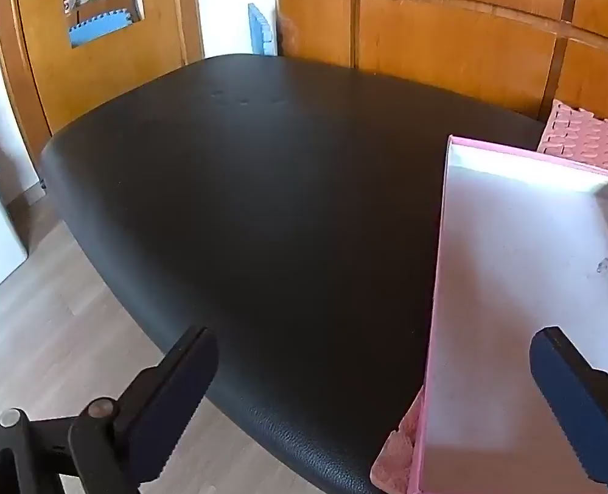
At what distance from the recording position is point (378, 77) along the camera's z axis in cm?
62.2

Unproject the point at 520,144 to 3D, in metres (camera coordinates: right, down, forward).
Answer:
(0.277, -0.132, 0.414)

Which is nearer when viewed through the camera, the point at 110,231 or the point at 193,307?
the point at 193,307

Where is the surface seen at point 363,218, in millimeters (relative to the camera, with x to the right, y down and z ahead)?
(54, -26, 339)

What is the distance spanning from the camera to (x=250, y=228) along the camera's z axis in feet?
1.141

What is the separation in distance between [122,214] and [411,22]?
1.802 ft

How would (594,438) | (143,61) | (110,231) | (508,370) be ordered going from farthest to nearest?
(143,61)
(110,231)
(508,370)
(594,438)

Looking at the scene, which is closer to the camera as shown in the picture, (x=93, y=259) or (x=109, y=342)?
(x=93, y=259)

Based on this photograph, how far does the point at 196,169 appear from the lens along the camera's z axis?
0.437 meters

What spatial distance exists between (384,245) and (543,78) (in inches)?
16.83

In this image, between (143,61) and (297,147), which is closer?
(297,147)

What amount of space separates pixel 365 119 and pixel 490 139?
17.5 cm

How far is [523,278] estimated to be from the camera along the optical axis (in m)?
0.229

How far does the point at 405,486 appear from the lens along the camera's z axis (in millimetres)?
153

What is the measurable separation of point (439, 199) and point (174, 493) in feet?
2.477

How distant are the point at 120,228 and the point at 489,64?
23.16 inches

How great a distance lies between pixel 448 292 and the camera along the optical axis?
0.228 metres

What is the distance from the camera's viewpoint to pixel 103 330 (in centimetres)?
92.6

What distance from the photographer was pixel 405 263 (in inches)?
11.52

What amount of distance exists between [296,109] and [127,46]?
140.5cm

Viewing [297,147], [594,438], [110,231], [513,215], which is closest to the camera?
[594,438]

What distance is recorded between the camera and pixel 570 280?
22.2 centimetres

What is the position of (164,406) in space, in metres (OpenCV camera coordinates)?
(-0.036, 0.039, 0.083)
